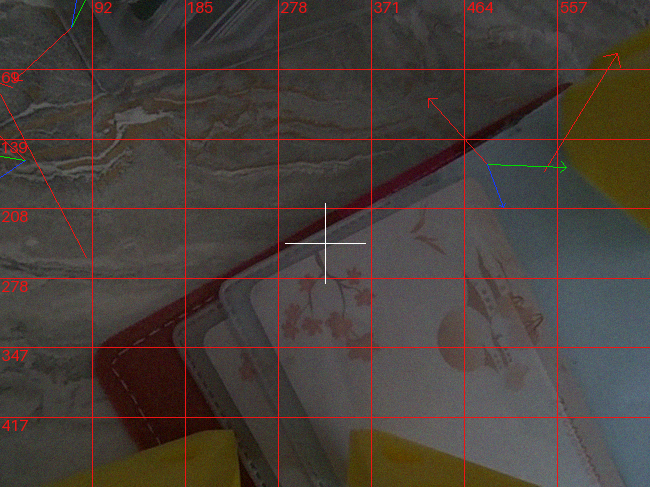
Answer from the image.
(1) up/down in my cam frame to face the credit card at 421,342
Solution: Up.
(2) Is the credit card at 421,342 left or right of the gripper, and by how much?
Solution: Right 26 mm.
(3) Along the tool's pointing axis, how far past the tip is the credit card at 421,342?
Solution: 18 mm.
